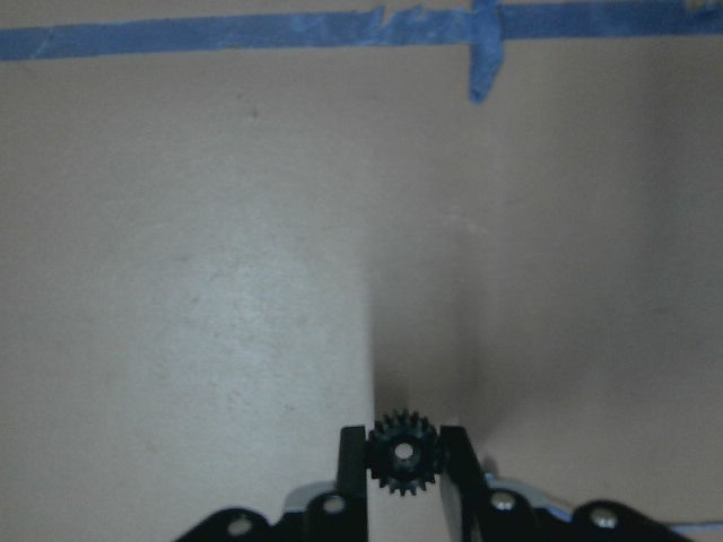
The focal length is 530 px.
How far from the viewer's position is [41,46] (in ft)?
0.55

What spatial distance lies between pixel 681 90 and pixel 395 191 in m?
0.09

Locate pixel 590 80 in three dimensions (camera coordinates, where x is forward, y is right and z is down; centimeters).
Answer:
(15.2, 6.5, -5.5)

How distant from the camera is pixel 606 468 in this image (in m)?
0.17

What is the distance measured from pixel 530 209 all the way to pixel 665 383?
0.07 metres

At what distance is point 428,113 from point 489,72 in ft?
0.07

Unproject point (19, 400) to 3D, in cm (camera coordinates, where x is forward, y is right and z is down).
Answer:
(18.7, -12.3, 4.6)

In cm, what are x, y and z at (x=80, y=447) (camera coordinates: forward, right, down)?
(18.7, -10.1, 6.3)

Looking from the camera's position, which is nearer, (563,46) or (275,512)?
(563,46)

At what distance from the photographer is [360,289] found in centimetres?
16.7

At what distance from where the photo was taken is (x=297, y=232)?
167 millimetres

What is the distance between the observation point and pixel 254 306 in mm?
172

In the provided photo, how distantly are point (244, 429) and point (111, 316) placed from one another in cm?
5.9

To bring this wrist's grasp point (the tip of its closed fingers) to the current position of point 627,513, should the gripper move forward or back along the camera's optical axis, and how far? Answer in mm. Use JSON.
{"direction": "back", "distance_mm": 56}

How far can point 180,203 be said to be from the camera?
6.70 inches

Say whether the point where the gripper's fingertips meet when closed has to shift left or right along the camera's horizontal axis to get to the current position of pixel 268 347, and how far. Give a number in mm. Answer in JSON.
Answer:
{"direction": "left", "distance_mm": 43}

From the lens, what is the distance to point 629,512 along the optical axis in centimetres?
10.5

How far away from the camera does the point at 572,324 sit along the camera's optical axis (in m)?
0.16

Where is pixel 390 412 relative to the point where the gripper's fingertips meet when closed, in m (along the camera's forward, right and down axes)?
(0.011, -0.003, -0.011)

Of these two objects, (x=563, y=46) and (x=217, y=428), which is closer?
(x=563, y=46)

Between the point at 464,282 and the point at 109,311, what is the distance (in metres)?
0.12

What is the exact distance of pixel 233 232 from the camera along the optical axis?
0.17 m

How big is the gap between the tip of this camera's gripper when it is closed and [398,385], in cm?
2.3

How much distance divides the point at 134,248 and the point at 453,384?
113 mm

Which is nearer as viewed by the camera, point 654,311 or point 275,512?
point 654,311
